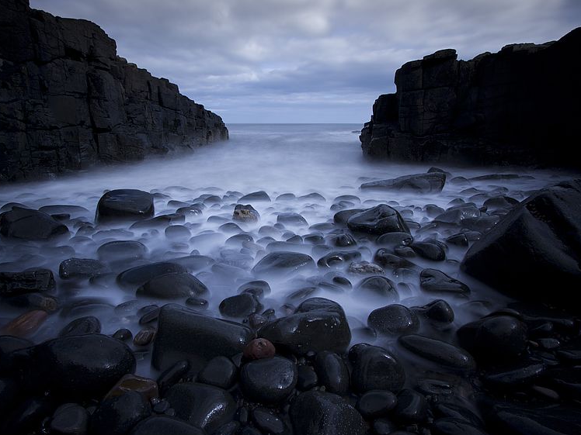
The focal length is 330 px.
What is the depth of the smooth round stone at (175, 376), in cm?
158.5
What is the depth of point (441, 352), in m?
1.688
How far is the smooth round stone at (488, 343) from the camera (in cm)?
168.7
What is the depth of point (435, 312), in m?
2.043
